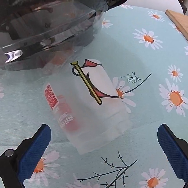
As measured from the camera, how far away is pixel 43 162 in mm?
131

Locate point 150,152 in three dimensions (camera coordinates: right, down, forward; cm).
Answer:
(7.1, 7.5, 14.8)

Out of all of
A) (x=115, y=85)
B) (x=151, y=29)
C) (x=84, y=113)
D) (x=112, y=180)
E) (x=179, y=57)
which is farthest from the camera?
(x=151, y=29)

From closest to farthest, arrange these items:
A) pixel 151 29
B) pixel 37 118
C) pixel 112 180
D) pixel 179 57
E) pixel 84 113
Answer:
pixel 84 113
pixel 112 180
pixel 37 118
pixel 179 57
pixel 151 29

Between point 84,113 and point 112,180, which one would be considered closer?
point 84,113

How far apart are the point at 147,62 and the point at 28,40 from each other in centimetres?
19.0

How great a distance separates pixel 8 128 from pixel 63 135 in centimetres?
7.6

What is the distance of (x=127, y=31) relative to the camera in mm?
245

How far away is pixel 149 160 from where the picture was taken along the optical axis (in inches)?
5.62

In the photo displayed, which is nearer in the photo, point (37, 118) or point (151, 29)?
point (37, 118)

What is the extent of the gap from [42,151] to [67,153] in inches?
2.02

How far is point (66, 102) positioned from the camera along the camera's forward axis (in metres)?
0.10

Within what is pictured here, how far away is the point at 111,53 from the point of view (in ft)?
0.69

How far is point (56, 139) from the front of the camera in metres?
0.14

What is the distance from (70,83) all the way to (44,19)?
0.05 meters

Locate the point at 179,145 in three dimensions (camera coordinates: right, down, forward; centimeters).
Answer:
(5.7, 3.6, 7.2)

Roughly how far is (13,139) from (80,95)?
113 millimetres

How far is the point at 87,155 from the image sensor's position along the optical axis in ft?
0.46

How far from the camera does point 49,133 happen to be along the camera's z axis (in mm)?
111

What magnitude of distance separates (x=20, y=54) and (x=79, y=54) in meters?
0.12

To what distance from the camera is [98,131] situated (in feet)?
0.33

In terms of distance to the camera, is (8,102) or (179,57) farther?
(179,57)

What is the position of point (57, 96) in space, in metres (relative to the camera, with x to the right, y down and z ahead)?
(-0.030, 0.002, 0.107)
